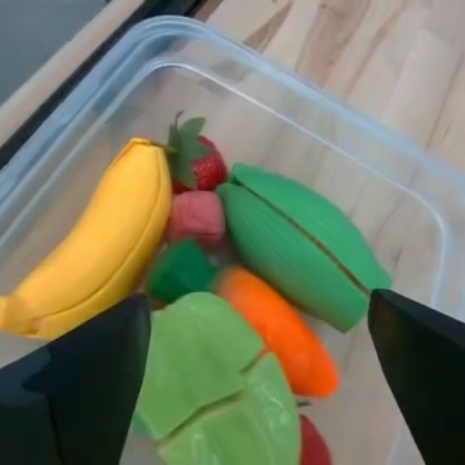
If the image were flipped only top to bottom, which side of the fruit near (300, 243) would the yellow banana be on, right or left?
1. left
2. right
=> 1
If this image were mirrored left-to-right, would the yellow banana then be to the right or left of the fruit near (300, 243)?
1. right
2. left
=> 1
